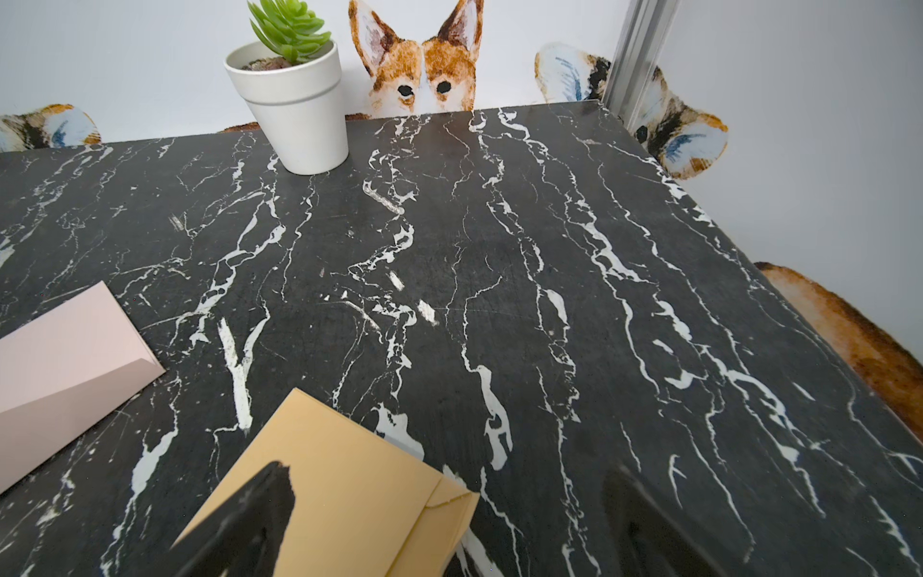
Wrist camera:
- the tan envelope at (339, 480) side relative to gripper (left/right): left
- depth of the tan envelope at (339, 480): 15 cm
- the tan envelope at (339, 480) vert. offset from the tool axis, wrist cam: down: 6 cm
